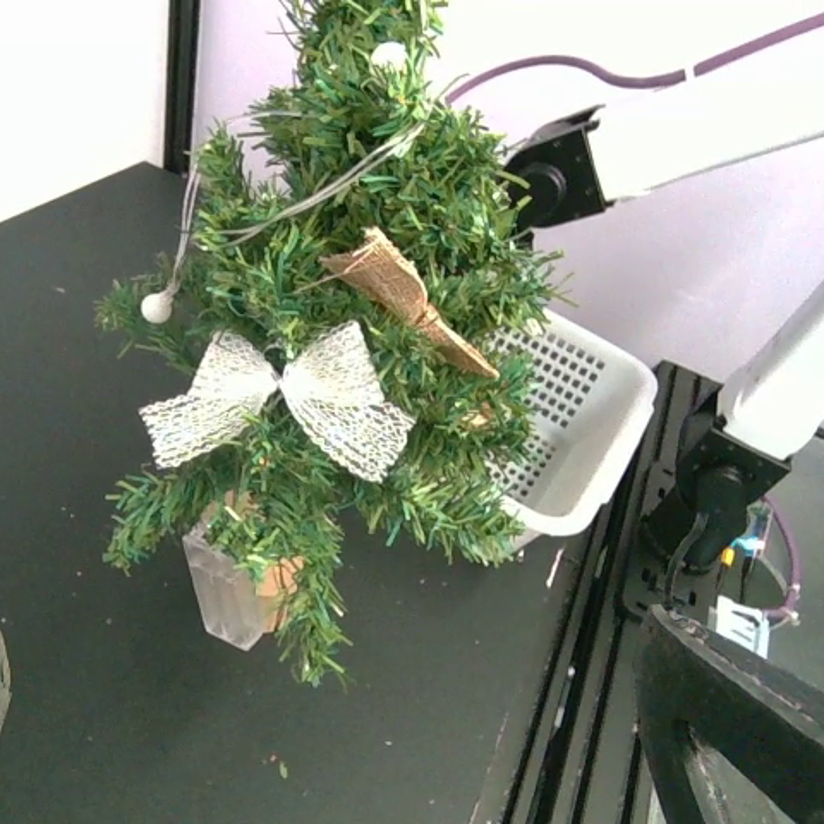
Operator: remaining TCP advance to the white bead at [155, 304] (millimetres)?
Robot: About 267 mm, forward only.
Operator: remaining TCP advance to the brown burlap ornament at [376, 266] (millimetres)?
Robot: About 167 mm, forward only.
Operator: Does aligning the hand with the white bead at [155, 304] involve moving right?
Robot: No.
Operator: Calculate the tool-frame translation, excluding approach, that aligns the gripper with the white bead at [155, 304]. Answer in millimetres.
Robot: It's 90 mm to the left and 27 mm down in the gripper's frame.
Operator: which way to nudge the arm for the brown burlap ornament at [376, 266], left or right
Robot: Right, I think.
